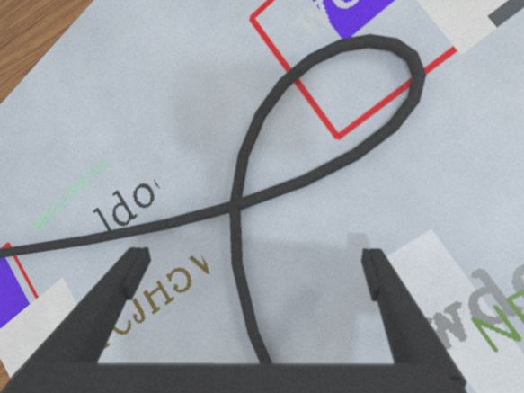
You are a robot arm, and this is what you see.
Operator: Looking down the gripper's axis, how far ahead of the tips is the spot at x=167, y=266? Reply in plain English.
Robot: Approx. 3.5cm.
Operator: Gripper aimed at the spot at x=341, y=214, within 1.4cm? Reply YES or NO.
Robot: NO
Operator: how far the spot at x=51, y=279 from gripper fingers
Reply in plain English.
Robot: It measures 14.3cm.
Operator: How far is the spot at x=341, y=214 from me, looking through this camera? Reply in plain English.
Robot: Roughly 15.2cm.
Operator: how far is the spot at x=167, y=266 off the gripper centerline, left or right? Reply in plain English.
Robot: Close to 4.8cm left.
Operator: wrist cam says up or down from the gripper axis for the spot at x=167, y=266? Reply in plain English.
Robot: In the picture, down.
